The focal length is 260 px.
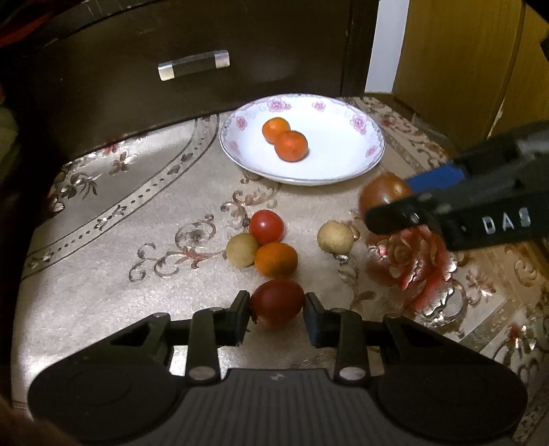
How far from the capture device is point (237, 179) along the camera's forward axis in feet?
0.85

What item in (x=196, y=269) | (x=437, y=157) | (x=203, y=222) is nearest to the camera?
(x=196, y=269)

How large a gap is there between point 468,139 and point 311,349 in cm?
77.7

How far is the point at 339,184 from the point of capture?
252mm

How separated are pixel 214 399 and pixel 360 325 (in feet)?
0.19

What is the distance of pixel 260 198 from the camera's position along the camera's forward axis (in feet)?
0.80

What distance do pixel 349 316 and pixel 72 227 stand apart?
0.29 metres

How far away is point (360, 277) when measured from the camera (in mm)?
193

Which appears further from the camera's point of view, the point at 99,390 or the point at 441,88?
the point at 441,88

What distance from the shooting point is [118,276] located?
0.622ft

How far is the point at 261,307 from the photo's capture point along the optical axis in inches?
5.40

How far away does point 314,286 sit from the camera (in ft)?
0.62

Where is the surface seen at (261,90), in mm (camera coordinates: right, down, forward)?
(-21, -211, 321)

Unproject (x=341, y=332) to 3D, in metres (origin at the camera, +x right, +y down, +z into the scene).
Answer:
(0.023, 0.033, 0.084)

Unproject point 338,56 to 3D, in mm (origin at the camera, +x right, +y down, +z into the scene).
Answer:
(93, -272, 303)

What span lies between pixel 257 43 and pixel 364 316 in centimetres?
33.5

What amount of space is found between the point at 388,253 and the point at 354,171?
9.2cm

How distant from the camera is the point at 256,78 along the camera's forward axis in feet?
1.00

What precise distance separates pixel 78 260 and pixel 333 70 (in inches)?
16.40

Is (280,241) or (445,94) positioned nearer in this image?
(280,241)

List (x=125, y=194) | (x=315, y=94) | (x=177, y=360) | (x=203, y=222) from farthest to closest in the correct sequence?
1. (x=315, y=94)
2. (x=125, y=194)
3. (x=203, y=222)
4. (x=177, y=360)

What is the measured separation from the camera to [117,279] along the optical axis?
188mm

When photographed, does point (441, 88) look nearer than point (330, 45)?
No
